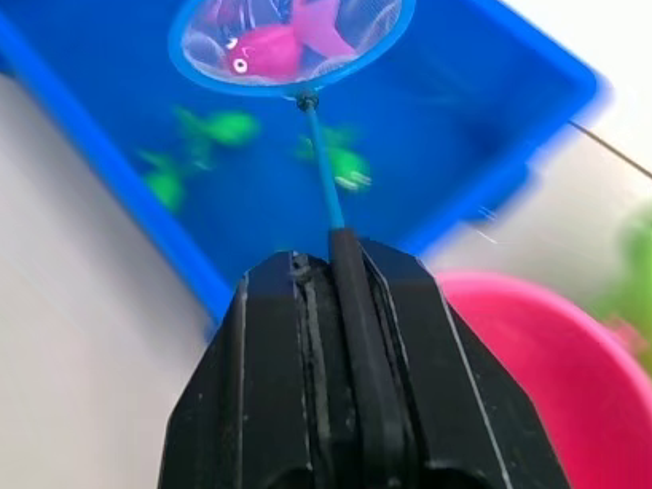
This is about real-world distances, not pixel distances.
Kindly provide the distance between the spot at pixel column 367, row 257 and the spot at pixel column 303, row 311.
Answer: 0.013 meters.
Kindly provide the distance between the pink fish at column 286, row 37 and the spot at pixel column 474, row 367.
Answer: 0.158 meters.
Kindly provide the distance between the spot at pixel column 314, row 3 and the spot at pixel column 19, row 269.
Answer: 0.186 meters.
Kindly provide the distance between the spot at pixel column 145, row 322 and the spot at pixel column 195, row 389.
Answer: 0.225 meters.
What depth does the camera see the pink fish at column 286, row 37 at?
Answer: 0.199 meters.
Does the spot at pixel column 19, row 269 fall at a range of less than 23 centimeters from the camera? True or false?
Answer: False.
